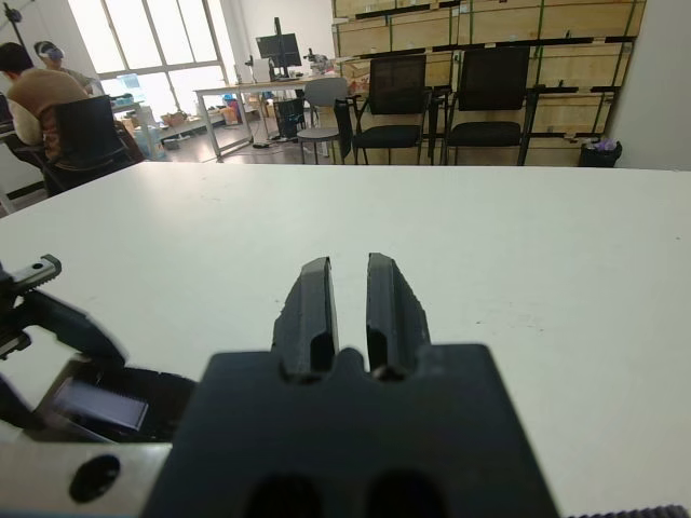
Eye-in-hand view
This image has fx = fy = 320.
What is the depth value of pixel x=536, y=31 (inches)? 83.1 inches.
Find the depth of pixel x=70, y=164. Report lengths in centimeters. 156.8 centimeters.
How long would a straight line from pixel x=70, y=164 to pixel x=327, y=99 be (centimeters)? 171.8 centimeters.
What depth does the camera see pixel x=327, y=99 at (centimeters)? 248.7 centimeters.
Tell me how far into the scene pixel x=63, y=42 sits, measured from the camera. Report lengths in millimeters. 3075 millimeters.
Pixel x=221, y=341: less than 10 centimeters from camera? No.
